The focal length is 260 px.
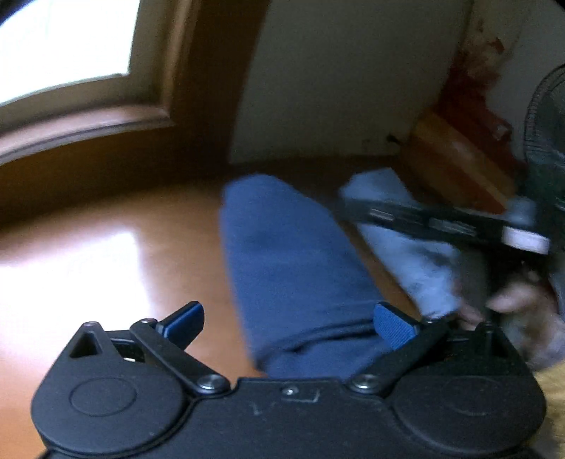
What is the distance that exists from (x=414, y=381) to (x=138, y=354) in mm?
98

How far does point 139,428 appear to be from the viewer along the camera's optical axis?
0.121 feet

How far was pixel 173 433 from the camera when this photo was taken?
0.128 ft

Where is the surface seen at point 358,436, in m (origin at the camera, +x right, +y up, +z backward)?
(0.014, -0.040, -0.040)

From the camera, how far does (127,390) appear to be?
4.8 centimetres

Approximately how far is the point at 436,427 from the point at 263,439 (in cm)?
3.6

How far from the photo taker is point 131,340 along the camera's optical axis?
0.084 m

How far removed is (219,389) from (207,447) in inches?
0.79

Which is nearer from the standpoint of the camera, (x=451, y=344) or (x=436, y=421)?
(x=436, y=421)

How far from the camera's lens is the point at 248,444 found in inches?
1.52

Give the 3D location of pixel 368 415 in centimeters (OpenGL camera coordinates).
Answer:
(1.7, -3.9, -4.5)

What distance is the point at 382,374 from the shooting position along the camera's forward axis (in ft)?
0.198

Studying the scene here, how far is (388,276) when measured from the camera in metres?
0.334

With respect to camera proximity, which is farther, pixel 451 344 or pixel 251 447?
pixel 451 344

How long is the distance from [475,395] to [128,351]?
0.383 feet

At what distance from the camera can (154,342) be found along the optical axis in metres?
0.076

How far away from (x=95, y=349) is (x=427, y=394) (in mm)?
113

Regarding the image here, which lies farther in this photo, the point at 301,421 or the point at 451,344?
the point at 451,344

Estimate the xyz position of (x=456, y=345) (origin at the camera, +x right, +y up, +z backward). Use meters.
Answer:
(0.064, -0.042, -0.079)

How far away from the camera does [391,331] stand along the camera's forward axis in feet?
0.369

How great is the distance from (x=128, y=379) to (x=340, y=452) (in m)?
0.055
